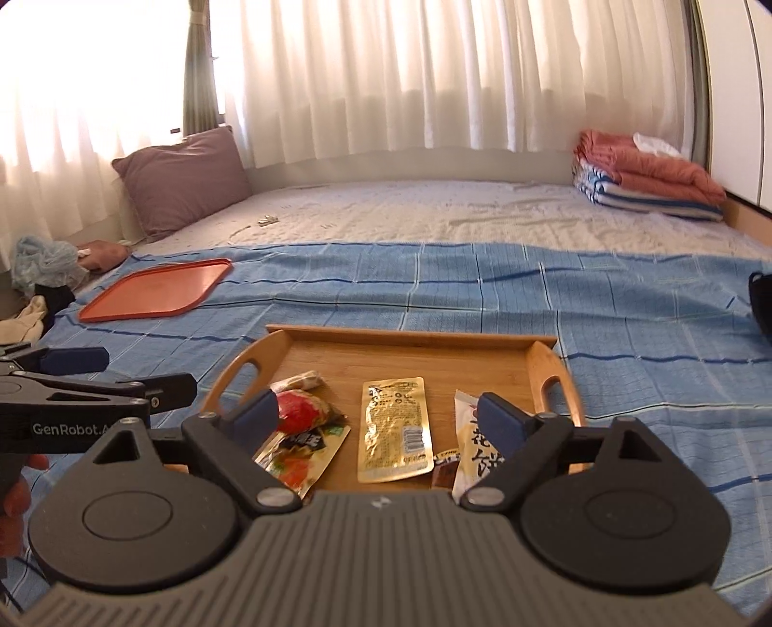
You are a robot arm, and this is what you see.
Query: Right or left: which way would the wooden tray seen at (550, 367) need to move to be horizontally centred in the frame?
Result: left
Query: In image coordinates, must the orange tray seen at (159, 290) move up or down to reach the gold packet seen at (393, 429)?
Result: down
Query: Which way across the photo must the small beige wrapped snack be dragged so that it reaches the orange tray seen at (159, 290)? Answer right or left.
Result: left
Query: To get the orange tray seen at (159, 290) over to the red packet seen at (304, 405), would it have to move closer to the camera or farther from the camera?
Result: closer
